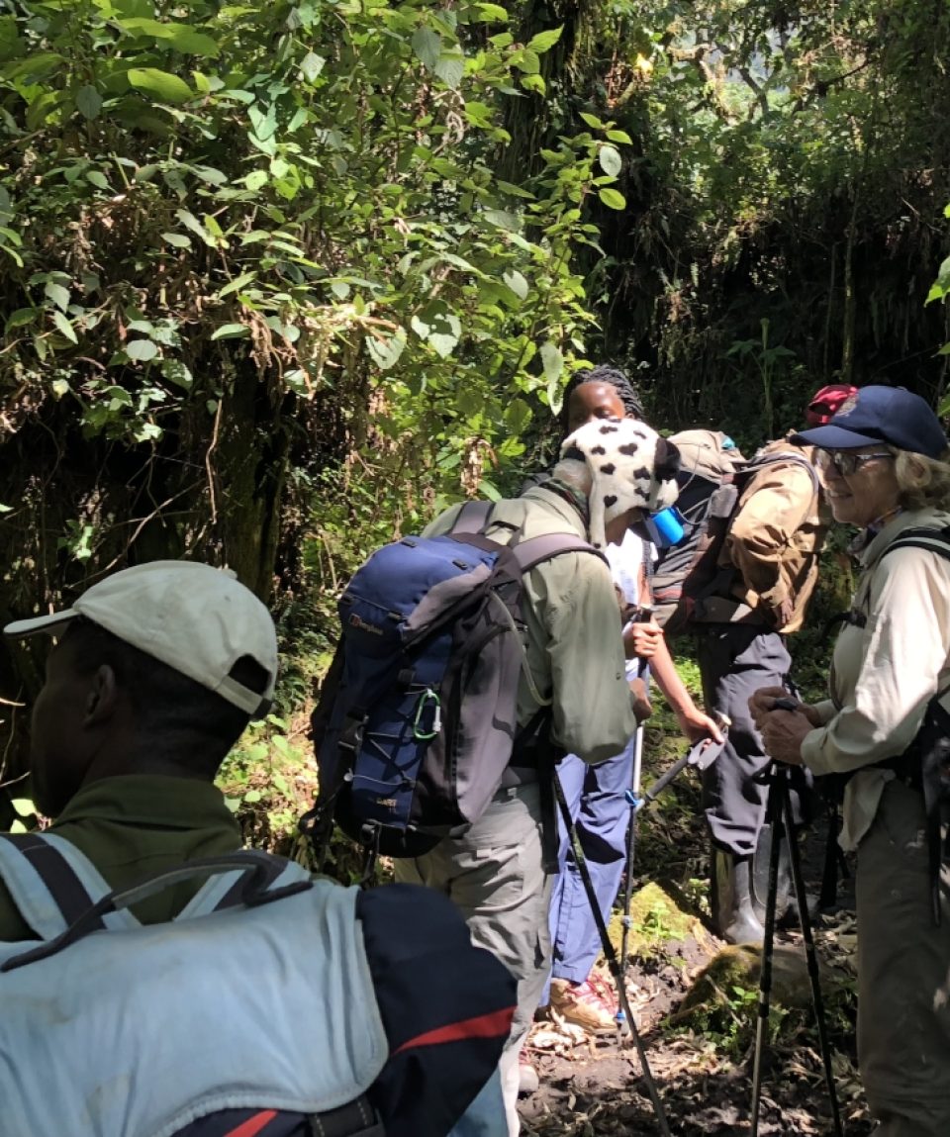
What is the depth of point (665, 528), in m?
3.40
